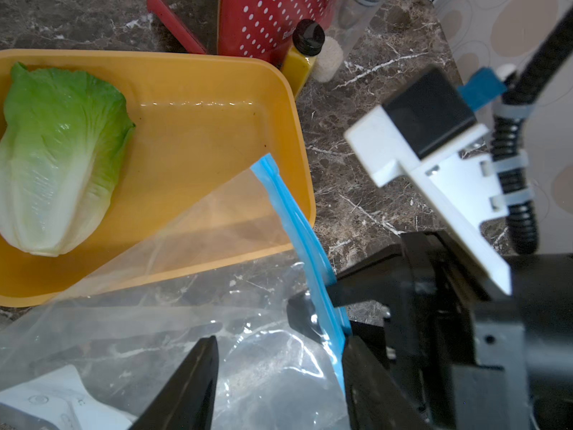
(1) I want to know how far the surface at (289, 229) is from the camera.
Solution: about 140 millimeters
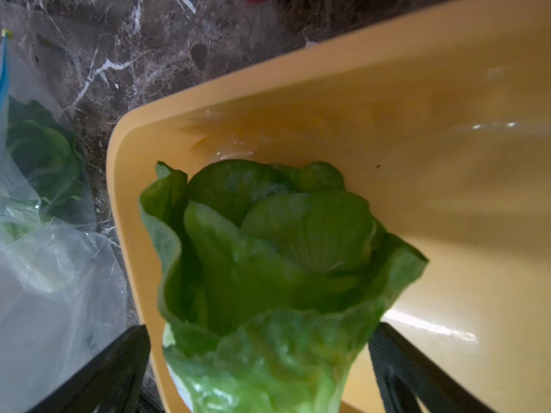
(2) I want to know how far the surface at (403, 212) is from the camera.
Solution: about 125 millimeters
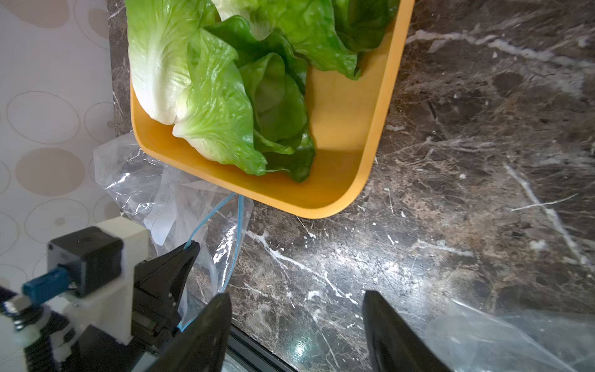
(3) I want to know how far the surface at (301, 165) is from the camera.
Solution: about 229 millimeters
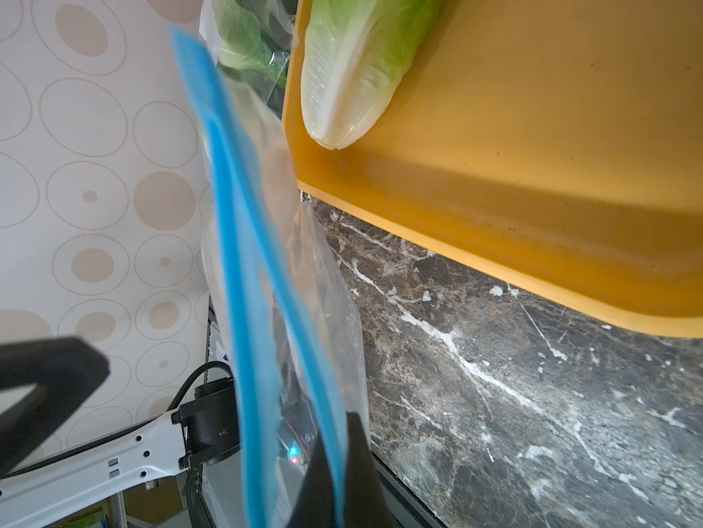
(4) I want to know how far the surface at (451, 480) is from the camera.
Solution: about 280 millimeters
